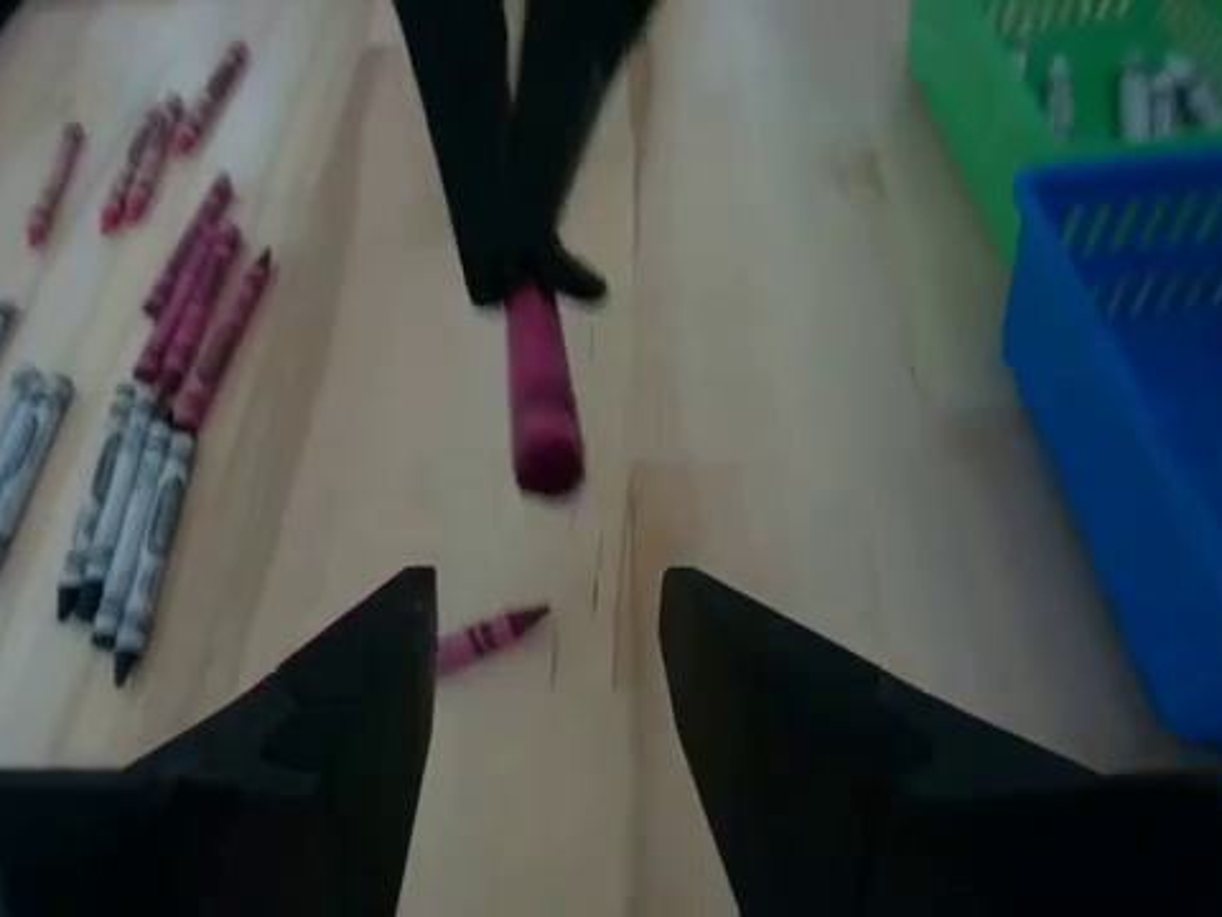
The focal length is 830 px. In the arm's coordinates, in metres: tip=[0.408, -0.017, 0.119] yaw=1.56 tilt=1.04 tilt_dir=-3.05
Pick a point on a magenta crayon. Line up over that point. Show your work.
Magenta crayon: pixel (192, 406)
Going straight down, the gripper lands at: (611, 845)
Gap right in the picture ≈ -0.136 m
Gap up in the picture ≈ 0.149 m
Picture right, in the arm's axes = (cos(yaw), sin(yaw)) = (cos(1.56), sin(1.56)) = (0.011, 1.000)
Picture up, in the arm's axes = (-sin(yaw), cos(yaw)) = (-1.000, 0.011)
Move = gap right · picture right + gap up · picture up = -0.136 · (0.011, 1.000) + 0.149 · (-1.000, 0.011) = (-0.150, -0.134) m
Goal = tip + move = (0.408, -0.017) + (-0.150, -0.134) = (0.258, -0.151) m
Distance to move = √((-0.150)² + (-0.134)²) = 0.201 m
Lined up before the move (within 0.02 m)? 0.201 ≥ 0.02, so no
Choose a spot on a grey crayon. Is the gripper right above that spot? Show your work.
Grey crayon: pixel (1, 314)
Going straight down, the gripper lands at: (611, 845)
Gap right in the picture ≈ -0.233 m
Gap up in the picture ≈ 0.209 m
Picture right, in the arm's axes = (cos(yaw), sin(yaw)) = (cos(1.56), sin(1.56)) = (0.011, 1.000)
Picture up, in the arm's axes = (-sin(yaw), cos(yaw)) = (-1.000, 0.011)
Move = gap right · picture right + gap up · picture up = -0.233 · (0.011, 1.000) + 0.209 · (-1.000, 0.011) = (-0.212, -0.231) m
Goal = tip + move = (0.408, -0.017) + (-0.212, -0.231) = (0.196, -0.248) m
Distance to move = √((-0.212)² + (-0.231)²) = 0.314 m
Lined up (within 0.02 m)? 0.314 ≥ 0.02, so no
